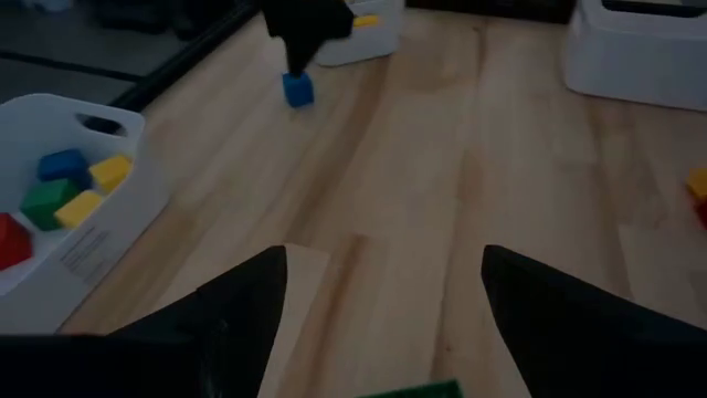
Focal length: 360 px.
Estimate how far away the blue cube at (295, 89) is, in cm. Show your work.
Actual size ≈ 3.2 cm
Edge pixels: (284, 91), (311, 87)
Size in the image = √((311 - 284)² + (91 - 87)²) = 27 px
Distance from the camera = focal length · actual size / size in the image = 360 · 3.2 / 27 = 42.7 cm
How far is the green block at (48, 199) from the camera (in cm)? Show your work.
Actual size ≈ 4.0 cm
Edge pixels: (36, 224), (60, 179)
Size in the image = √((60 - 36)² + (224 - 179)²) = 51 px
Distance from the camera = focal length · actual size / size in the image = 360 · 4.0 / 51 = 28.2 cm
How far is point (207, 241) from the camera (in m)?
0.30
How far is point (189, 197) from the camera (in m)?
0.34
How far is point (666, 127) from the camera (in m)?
0.41
